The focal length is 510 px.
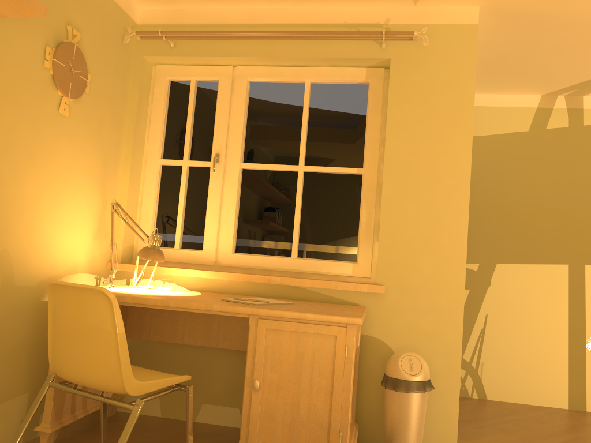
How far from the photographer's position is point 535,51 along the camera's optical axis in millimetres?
3303

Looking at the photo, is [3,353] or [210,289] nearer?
[3,353]

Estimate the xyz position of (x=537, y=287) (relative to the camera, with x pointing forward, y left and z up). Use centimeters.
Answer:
(393, -186, -51)

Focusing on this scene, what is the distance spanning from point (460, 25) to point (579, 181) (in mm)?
1882

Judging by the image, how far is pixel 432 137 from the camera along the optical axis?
2780mm

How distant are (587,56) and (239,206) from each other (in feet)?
8.02

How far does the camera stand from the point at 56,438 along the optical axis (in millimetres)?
2444

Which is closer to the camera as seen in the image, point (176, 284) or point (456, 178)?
point (456, 178)

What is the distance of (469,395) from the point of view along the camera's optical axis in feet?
12.9

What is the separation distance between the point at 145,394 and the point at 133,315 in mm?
458

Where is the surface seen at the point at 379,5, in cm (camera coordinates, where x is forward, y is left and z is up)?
(288, -47, 122)

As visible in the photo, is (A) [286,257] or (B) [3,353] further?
(A) [286,257]

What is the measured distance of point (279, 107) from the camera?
122 inches

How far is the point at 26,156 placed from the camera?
2246 millimetres

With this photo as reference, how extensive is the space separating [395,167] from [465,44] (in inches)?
30.5

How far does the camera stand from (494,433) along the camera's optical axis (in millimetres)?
3069

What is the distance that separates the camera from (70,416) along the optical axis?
240 cm

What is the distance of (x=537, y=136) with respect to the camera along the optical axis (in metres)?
4.04

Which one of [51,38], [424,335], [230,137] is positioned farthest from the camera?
[230,137]

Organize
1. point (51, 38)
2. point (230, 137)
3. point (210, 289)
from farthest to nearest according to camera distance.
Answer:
point (230, 137), point (210, 289), point (51, 38)

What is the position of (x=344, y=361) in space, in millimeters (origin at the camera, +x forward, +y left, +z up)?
(2076, -200, -570)

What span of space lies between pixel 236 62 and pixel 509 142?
2.30 metres

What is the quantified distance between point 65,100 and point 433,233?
1.98m
